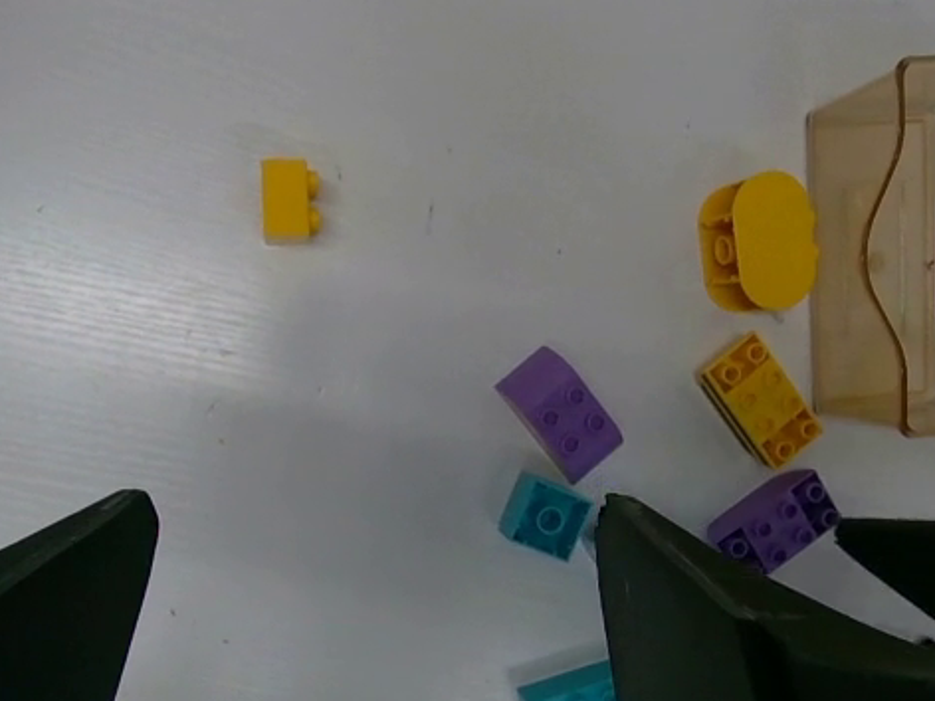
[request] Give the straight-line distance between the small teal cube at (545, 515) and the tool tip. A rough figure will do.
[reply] Roughly 9 in.
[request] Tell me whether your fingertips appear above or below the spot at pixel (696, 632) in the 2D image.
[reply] Above.
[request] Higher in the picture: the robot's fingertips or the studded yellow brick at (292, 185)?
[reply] The studded yellow brick at (292, 185).
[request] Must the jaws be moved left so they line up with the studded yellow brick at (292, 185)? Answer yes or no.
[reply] Yes.
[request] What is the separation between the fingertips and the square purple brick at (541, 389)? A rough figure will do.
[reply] Roughly 9 in.
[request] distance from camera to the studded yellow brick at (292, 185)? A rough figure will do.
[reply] Roughly 13 in.
